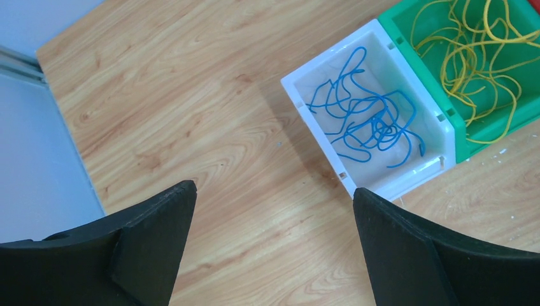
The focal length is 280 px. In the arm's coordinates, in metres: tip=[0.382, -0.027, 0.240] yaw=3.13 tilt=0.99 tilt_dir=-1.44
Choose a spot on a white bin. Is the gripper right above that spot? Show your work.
White bin: pixel (314, 134)
Spot straight below the gripper: (309, 186)
Gap right in the image ≈ 0.012 m
Gap up in the image ≈ 0.057 m
Image right, in the arm's axes = (cos(yaw), sin(yaw)) = (cos(3.13), sin(3.13)) = (-1.000, 0.012)
Image up, in the arm's axes = (-sin(yaw), cos(yaw)) = (-0.012, -1.000)
Move = gap right * image right + gap up * image up = 0.012 * (-1.000, 0.012) + 0.057 * (-0.012, -1.000) = (-0.013, -0.057) m
New position = tip + move = (0.382, -0.027) + (-0.013, -0.057) = (0.369, -0.084) m
Distance to move = sqrt((-0.013)^2 + (-0.057)^2) = 0.058 m
Lined up (within 0.02 m)? 0.058 >= 0.02, so no
